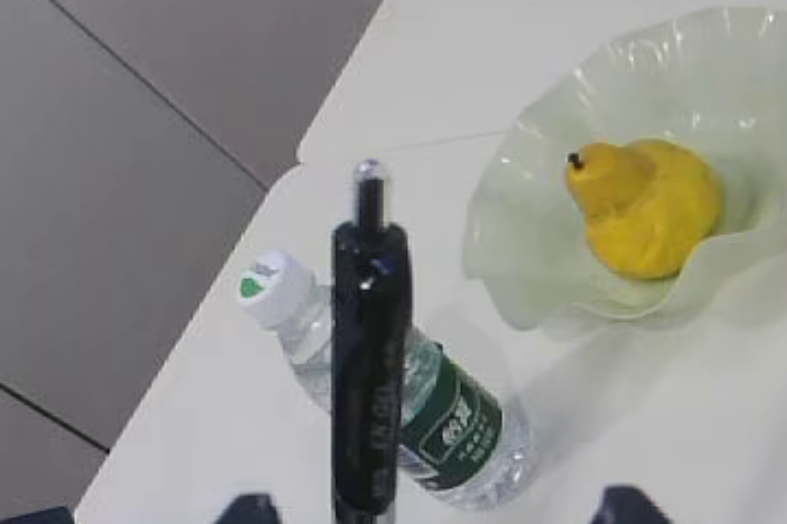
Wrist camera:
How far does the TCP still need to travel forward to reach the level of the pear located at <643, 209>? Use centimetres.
41.1 cm
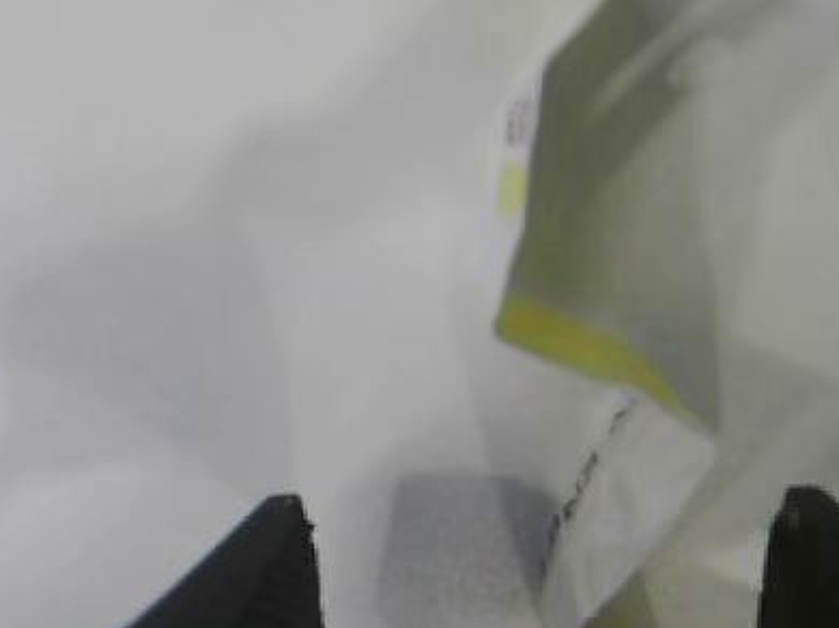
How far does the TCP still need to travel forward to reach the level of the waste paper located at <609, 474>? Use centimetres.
1.5 cm
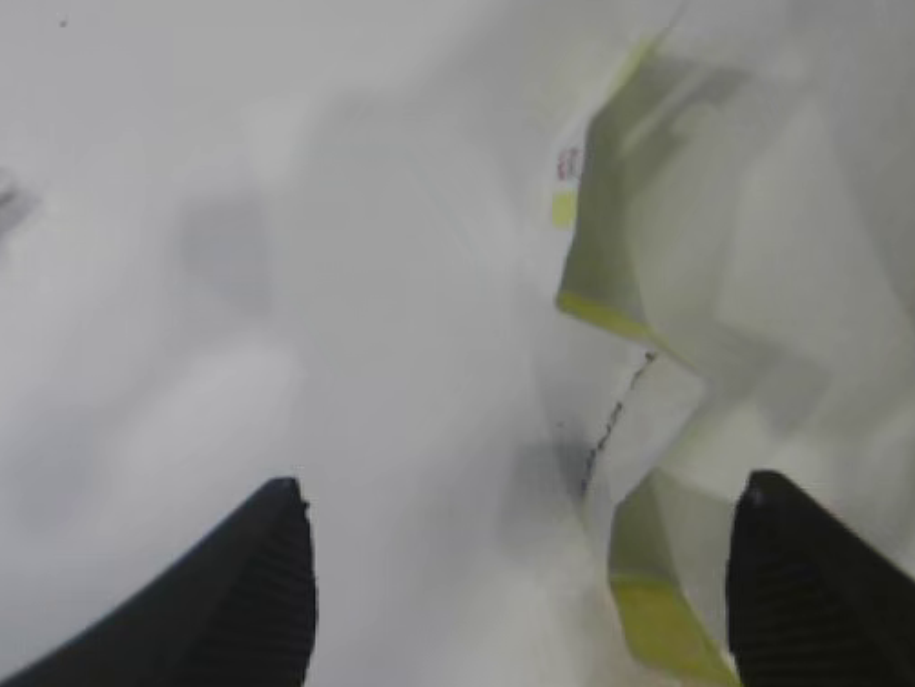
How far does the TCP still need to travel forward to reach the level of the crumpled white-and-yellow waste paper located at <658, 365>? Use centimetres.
4.2 cm
